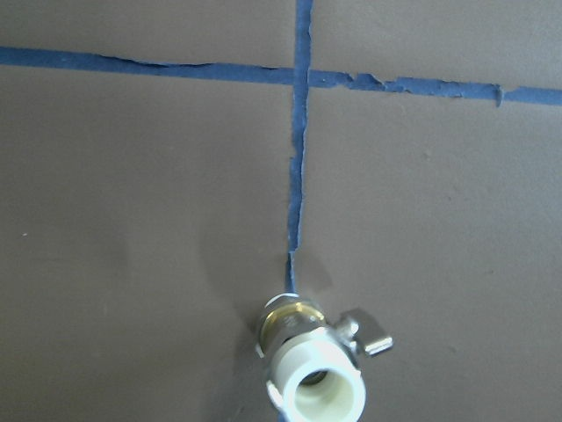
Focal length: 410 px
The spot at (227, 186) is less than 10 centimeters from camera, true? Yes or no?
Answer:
No.
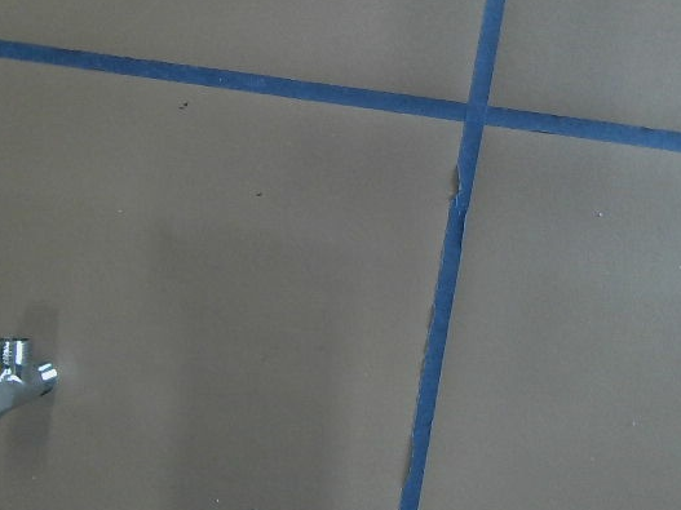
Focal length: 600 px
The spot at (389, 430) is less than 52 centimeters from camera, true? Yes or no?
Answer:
Yes.
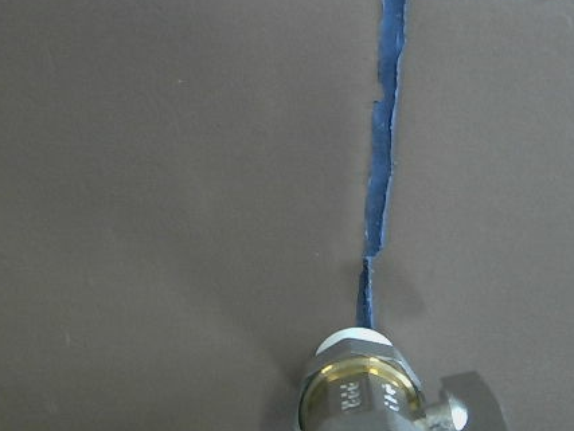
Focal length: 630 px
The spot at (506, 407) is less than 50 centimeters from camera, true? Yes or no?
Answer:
Yes.
